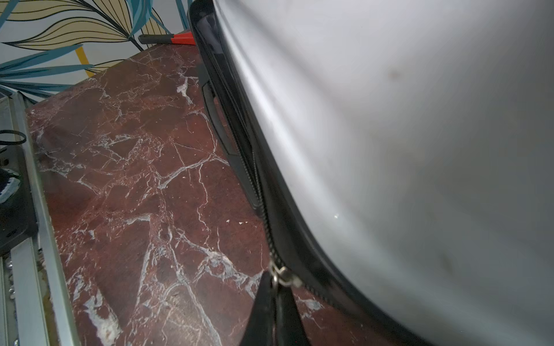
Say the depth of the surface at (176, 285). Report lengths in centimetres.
19.5 centimetres
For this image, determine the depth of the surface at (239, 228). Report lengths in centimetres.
21.9 centimetres
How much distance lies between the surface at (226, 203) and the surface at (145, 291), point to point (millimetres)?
112 millimetres
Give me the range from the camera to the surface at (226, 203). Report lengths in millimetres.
237 millimetres
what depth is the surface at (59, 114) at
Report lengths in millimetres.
378 millimetres
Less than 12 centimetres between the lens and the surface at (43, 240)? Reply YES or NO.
NO
